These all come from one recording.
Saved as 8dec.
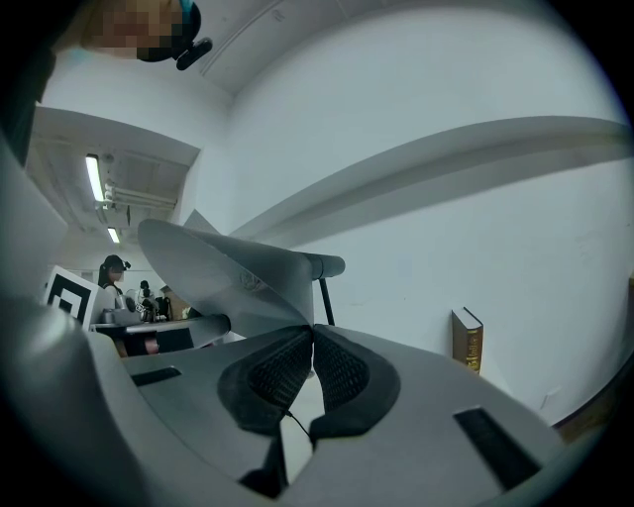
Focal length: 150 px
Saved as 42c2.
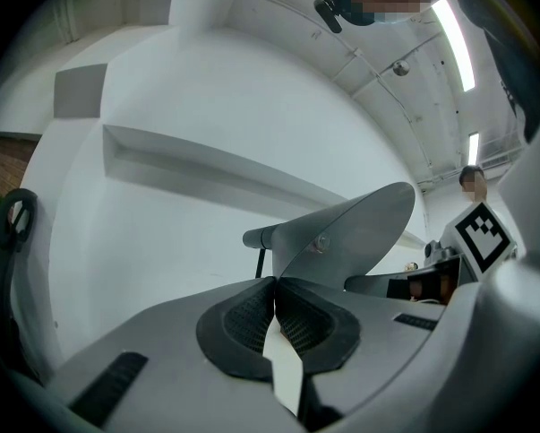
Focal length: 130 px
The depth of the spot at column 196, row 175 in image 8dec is 722mm.
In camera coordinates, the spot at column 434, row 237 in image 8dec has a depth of 428mm.
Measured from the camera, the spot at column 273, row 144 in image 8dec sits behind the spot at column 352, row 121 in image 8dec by 201mm.
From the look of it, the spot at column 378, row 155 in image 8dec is 385mm from the camera.
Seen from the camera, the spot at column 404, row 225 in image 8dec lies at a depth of 483mm.
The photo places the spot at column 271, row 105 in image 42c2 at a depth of 583mm.
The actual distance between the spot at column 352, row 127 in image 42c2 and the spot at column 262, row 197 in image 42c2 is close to 1088mm.
